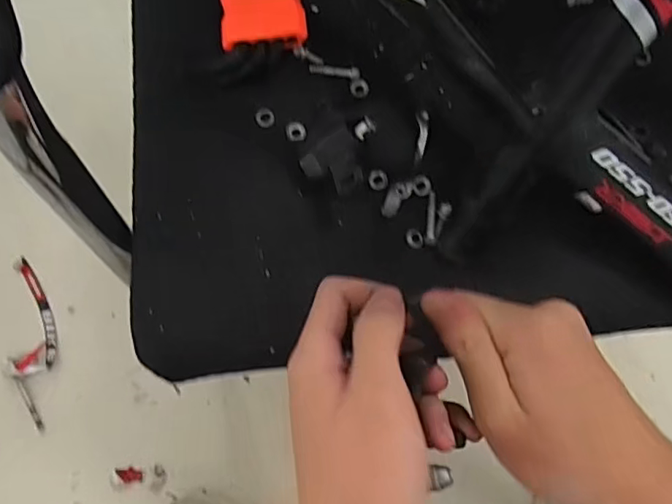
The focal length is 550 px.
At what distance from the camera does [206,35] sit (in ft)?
1.188

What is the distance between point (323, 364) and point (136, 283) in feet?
0.525

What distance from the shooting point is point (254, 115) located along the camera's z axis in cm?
35.1

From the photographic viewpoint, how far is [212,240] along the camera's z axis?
0.330 m

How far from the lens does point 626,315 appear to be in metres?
0.354

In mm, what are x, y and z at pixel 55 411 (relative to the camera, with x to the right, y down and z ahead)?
(-388, 221, 741)

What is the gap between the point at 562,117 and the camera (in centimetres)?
29.8

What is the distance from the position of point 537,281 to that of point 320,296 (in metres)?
0.170

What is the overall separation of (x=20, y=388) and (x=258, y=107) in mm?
610

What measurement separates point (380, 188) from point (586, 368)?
15.9cm

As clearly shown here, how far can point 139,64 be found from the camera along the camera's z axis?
14.94 inches

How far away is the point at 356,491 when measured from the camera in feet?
0.670

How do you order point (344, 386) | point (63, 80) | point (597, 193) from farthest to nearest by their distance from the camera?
1. point (63, 80)
2. point (597, 193)
3. point (344, 386)

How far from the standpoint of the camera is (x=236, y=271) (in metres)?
0.330

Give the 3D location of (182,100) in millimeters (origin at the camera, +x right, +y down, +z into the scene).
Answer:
(-101, -100, 355)

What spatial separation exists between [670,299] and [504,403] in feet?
0.531

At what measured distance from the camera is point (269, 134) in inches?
13.76

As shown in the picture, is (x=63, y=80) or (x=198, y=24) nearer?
(x=198, y=24)

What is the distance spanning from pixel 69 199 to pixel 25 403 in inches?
22.93

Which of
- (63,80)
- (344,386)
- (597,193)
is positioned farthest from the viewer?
(63,80)

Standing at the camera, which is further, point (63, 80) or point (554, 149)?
point (63, 80)

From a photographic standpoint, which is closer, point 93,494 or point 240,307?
point 240,307

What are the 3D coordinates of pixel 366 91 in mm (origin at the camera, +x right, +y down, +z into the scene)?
(19, -106, 362)
